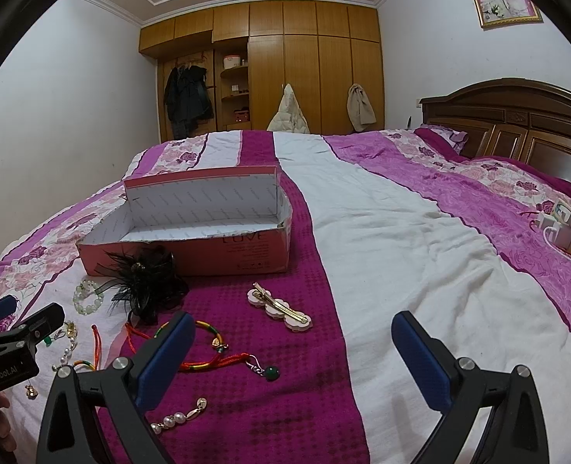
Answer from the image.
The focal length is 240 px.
> Measure how far point (234, 105) and point (187, 104) are from each other. [cm] Number only.
63
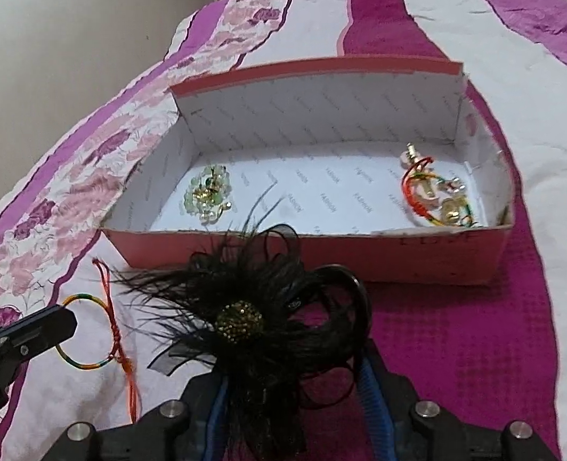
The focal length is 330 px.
> Measure how far point (515, 428) and point (286, 268) are from each other. [cm] Number only.
8
